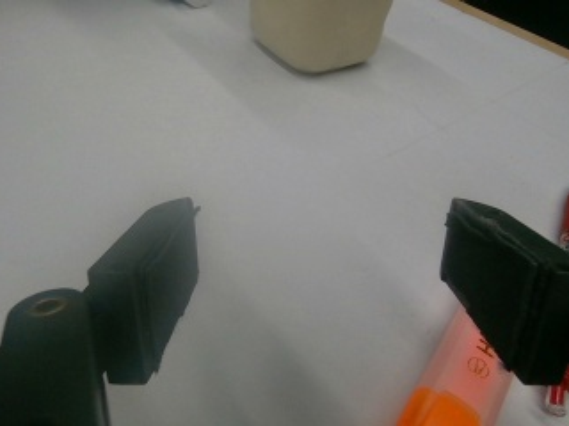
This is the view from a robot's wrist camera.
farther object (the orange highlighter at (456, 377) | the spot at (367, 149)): the spot at (367, 149)
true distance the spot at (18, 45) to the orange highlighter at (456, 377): 31 cm
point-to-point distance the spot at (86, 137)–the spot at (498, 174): 23 cm
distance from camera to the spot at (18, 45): 26 cm
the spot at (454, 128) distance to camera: 25 cm
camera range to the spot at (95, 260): 15 cm
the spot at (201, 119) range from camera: 23 cm
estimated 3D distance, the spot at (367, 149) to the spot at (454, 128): 7 cm
